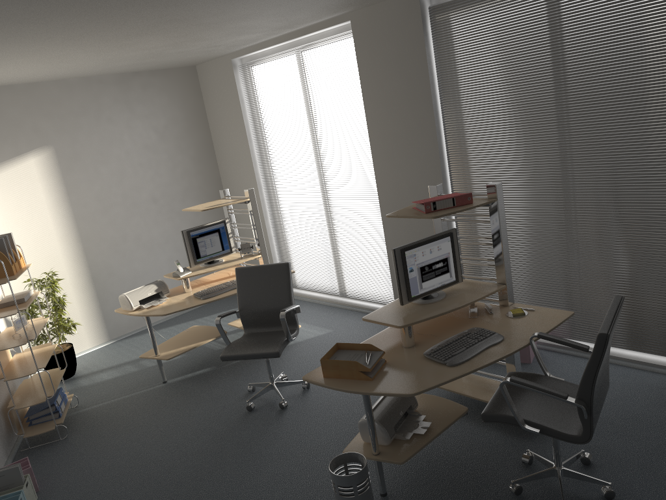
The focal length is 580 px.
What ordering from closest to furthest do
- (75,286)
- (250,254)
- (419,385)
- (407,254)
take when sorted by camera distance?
(419,385) → (407,254) → (250,254) → (75,286)

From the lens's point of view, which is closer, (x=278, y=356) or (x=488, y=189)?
(x=488, y=189)

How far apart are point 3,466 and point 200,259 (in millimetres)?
2367

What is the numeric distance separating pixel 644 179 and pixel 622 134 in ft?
1.10

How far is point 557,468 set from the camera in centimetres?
315

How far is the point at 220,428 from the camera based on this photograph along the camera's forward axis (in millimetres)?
4432

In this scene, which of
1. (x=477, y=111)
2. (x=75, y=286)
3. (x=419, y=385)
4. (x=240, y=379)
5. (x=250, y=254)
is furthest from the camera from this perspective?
(x=75, y=286)

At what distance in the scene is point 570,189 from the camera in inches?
169

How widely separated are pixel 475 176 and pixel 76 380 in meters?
4.39

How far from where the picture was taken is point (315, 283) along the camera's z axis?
22.7ft

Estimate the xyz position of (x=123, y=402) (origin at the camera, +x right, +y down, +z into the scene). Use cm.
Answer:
(-189, 137, 519)

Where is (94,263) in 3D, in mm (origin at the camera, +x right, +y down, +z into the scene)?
(-2733, 160, 6612)

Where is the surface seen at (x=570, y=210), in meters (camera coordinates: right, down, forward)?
(1.79, -0.30, 4.33)

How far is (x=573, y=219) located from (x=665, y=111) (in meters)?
0.98

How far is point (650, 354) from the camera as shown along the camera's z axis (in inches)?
168

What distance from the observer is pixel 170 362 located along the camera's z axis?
19.3 feet

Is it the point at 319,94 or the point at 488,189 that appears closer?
the point at 488,189

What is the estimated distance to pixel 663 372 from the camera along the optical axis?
4.08m

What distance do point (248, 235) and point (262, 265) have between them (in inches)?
111

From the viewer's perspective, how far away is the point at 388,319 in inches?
141

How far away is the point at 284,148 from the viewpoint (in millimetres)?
6586

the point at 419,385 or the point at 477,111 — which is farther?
the point at 477,111

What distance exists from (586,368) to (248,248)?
385cm
